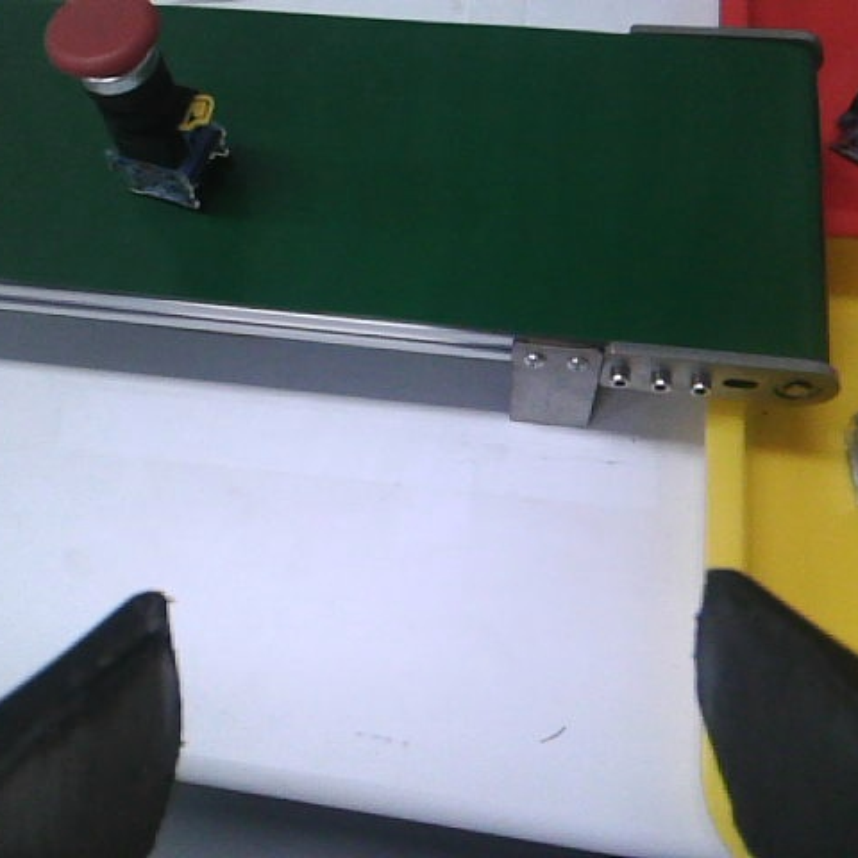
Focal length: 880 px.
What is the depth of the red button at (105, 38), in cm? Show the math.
True size ~ 3.7 cm
Edge pixels: (45, 38), (156, 38)
Size in pixels = 156 - 45 = 111 px
Depth = focal length * true size / size in pixels = 880 * 3.7 / 111 = 29.3 cm
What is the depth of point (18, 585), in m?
0.36
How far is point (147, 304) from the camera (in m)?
0.34
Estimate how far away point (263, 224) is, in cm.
34.5
